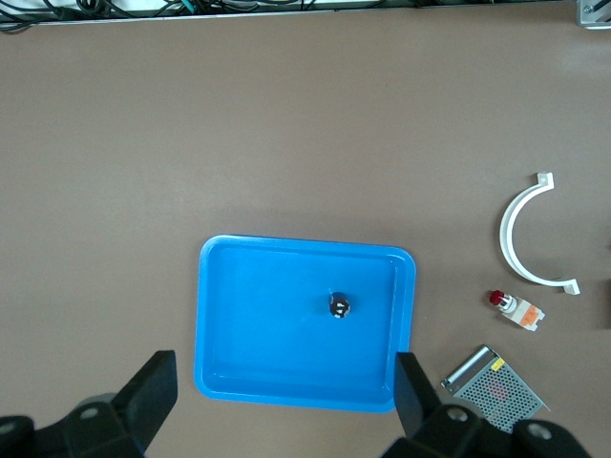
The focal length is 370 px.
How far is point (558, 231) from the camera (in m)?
0.587
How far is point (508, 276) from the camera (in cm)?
59.1
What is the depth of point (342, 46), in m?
0.572
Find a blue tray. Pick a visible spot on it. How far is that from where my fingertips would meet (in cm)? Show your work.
Where the fingertips would meet: pixel (285, 372), depth ~ 16.4 cm
Blue tray: pixel (272, 345), depth ~ 59.8 cm
Ahead = object depth - fingertip depth = 59.8 - 16.4 = 43.4 cm
Right of the fingertips ~ -4.8 cm
Down from the fingertips ~ 12.0 cm
Straight-line distance = sqrt(ahead**2 + right**2 + down**2) = sqrt(43.4**2 + (-4.8)**2 + 12.0**2) = 45.3 cm
